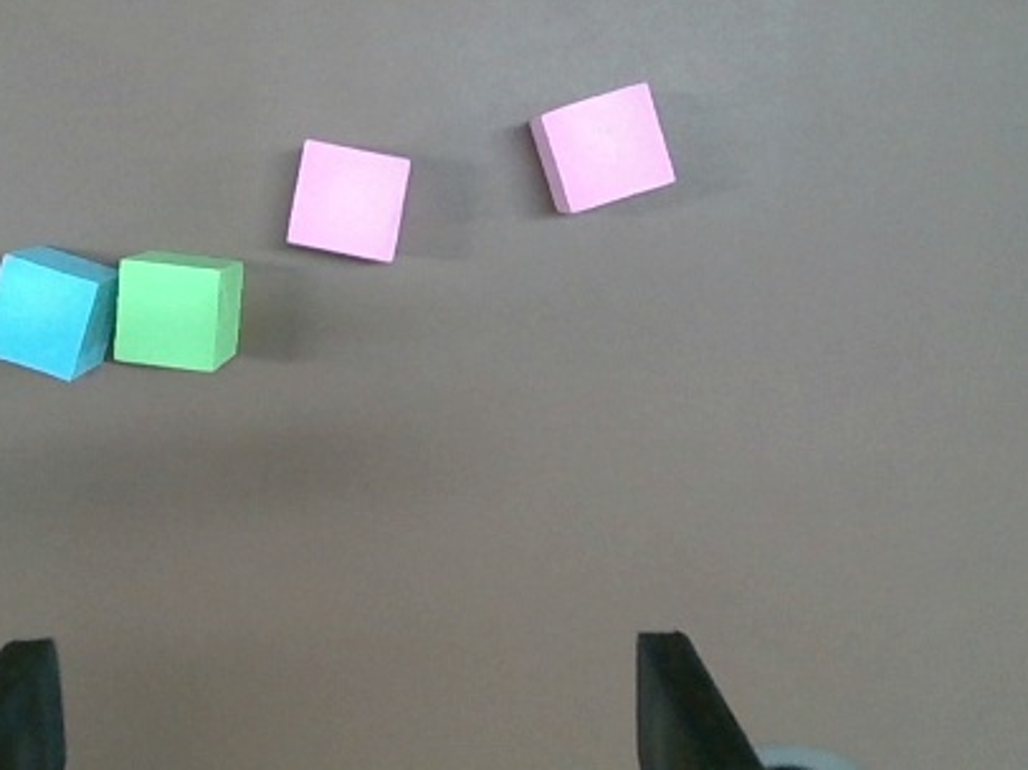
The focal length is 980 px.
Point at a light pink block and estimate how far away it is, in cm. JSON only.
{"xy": [603, 150], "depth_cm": 55.4}
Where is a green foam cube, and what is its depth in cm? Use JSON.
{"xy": [175, 300], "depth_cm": 56.2}
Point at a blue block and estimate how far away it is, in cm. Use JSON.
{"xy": [51, 312], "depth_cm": 56.7}
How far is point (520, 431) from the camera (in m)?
0.632
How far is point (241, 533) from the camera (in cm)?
64.2
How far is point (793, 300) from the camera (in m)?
0.619
